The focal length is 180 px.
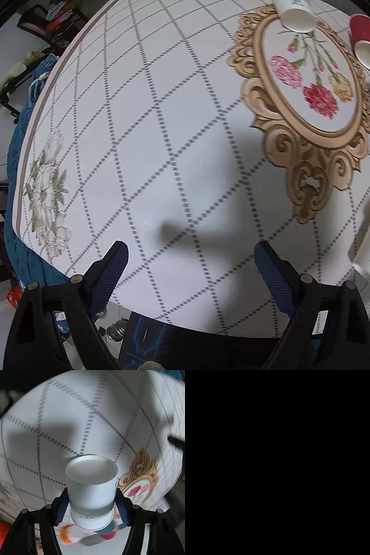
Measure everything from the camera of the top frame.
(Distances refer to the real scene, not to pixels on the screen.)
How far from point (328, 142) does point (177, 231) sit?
10.20 inches

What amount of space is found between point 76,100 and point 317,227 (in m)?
0.477

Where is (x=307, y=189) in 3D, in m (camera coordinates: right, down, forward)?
(0.165, 0.004, 0.193)

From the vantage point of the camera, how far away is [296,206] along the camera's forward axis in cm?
19.4

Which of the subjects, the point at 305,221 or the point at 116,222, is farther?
the point at 116,222

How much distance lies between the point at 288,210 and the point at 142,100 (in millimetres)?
266

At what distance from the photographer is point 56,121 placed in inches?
11.20

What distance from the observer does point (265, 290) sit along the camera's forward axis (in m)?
0.192

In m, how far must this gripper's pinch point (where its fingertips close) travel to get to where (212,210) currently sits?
0.092

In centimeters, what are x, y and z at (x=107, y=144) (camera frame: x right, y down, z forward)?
(-12.2, -6.5, 25.1)

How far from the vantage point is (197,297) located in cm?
21.0

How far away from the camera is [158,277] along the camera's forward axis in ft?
0.733

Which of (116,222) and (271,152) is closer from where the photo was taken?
(271,152)

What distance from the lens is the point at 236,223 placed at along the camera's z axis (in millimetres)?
208

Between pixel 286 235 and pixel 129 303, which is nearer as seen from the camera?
pixel 286 235

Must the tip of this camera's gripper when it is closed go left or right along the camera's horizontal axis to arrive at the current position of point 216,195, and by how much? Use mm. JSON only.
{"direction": "right", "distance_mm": 35}

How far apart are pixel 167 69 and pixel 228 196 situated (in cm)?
22.4

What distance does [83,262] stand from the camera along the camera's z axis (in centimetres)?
25.1

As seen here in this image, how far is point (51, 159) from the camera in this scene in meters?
0.280

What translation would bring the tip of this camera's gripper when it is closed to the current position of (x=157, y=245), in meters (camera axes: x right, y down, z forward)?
(-0.042, 0.041, 0.097)

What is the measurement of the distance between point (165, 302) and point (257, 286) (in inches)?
5.43

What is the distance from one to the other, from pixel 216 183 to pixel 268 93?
15.8cm

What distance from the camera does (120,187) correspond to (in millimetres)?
241

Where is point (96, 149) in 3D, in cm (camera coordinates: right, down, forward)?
(-14.4, -5.8, 25.4)

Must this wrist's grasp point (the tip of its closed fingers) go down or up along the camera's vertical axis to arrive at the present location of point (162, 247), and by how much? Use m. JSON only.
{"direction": "down", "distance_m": 0.043}
